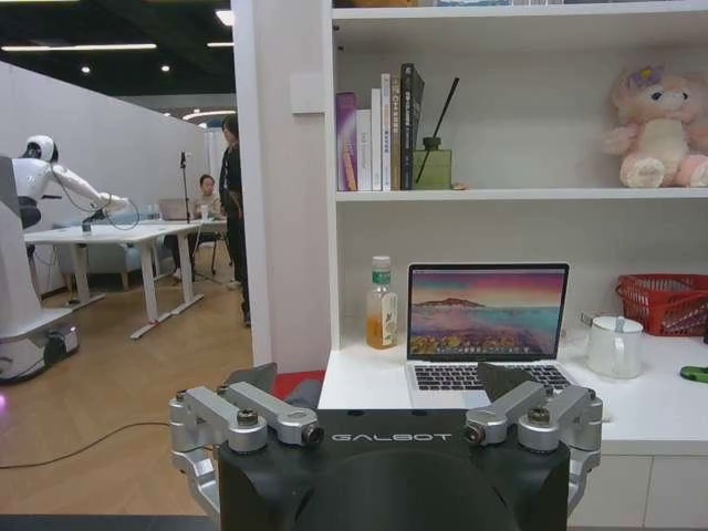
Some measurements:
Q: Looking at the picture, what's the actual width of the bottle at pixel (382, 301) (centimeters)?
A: 6.5 centimetres
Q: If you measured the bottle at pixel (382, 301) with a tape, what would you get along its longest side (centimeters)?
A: 20.5 centimetres
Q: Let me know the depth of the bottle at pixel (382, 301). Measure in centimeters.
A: 93.6 centimetres
